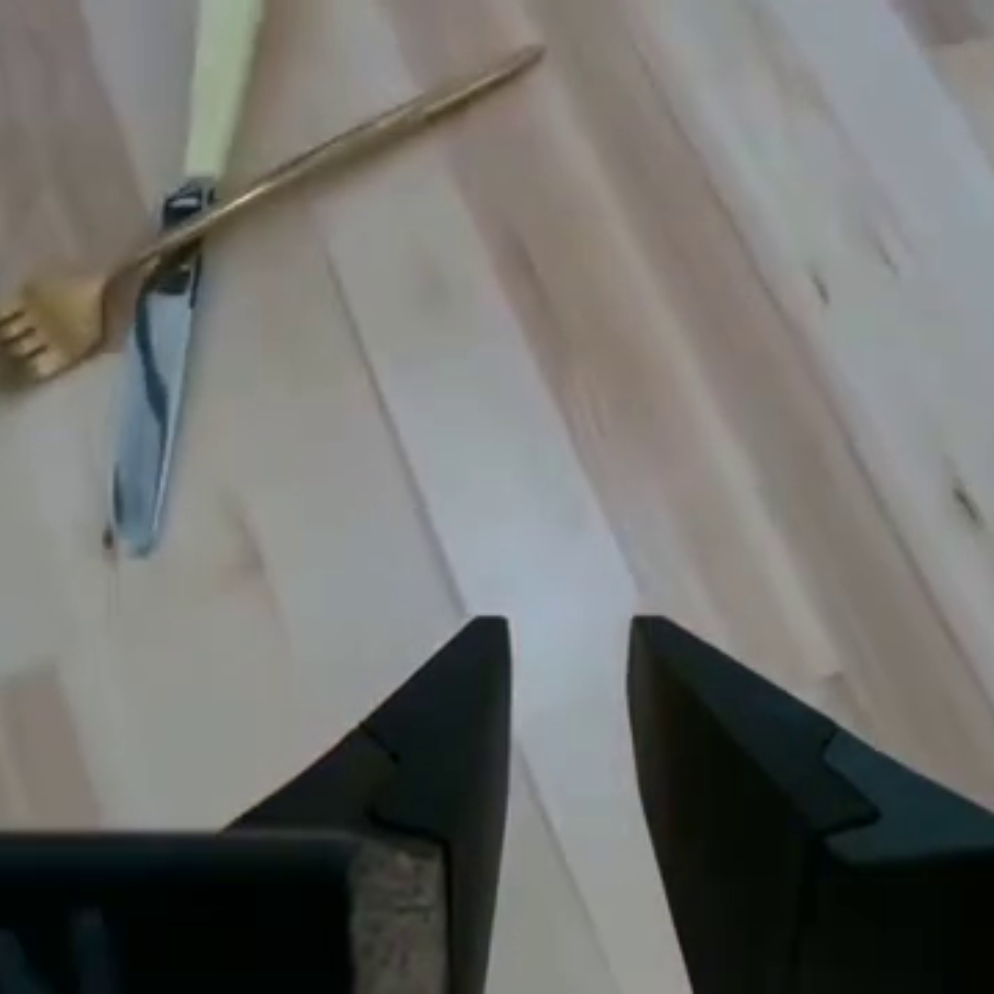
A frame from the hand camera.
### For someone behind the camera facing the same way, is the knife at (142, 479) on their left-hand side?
Yes

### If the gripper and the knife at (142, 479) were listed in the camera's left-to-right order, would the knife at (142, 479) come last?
No

